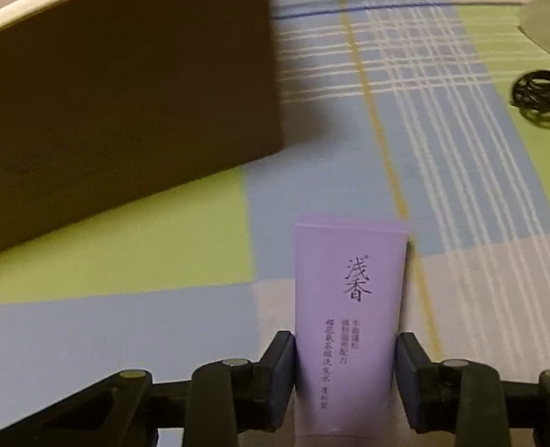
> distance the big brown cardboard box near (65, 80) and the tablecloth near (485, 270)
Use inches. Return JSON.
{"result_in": 7.3}
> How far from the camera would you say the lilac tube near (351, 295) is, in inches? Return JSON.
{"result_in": 5.5}
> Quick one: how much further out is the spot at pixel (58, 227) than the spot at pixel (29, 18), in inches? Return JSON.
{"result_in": 3.9}
